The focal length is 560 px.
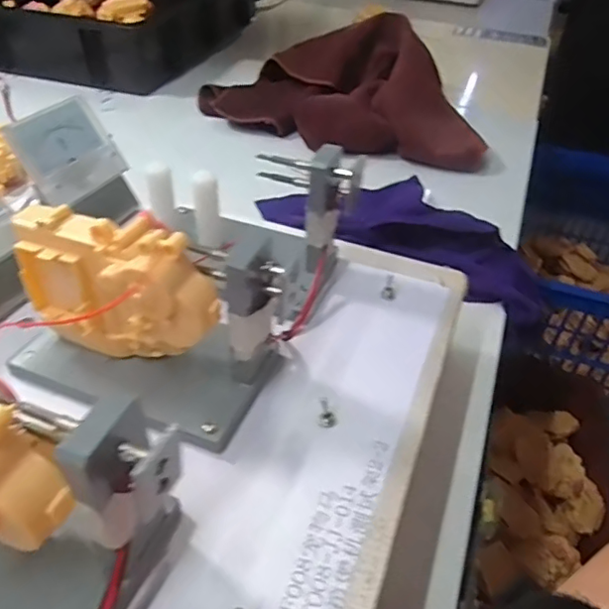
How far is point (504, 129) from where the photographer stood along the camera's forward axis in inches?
36.37

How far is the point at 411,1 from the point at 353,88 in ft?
1.903

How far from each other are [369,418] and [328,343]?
0.054m

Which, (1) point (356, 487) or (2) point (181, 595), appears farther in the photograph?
(1) point (356, 487)

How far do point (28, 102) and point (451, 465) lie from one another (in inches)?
26.62

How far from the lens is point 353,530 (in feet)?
0.750

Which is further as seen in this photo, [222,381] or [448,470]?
[448,470]

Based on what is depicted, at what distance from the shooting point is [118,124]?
0.680 meters

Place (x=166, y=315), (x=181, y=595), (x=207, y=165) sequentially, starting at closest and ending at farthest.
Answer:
1. (x=181, y=595)
2. (x=166, y=315)
3. (x=207, y=165)

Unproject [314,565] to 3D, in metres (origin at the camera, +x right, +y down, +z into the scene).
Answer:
(0.004, 0.102, 0.217)

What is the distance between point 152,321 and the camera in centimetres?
24.3

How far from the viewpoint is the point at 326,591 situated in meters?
0.210

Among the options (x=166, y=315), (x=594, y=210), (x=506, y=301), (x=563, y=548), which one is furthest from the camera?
(x=594, y=210)

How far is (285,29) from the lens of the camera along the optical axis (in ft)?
4.054

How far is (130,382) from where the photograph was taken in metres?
0.271

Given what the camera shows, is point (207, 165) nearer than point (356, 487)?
No

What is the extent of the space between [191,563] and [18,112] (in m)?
0.658

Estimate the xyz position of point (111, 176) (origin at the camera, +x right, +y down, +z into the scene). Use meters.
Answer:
(-0.129, -0.086, 0.371)

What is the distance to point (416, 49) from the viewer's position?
2.260 ft

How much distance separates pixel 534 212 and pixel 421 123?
1065mm

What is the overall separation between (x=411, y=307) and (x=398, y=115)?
0.349 meters

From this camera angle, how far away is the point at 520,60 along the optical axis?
3.181ft

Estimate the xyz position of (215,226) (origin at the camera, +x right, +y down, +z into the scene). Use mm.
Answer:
(-55, -48, 344)
